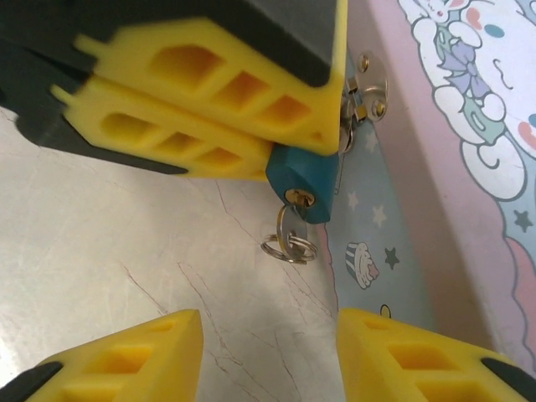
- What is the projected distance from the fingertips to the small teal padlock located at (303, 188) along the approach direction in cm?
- approx. 0.9 centimetres
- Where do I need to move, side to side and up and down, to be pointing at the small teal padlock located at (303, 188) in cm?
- 0.9 centimetres to the right, 3.9 centimetres up
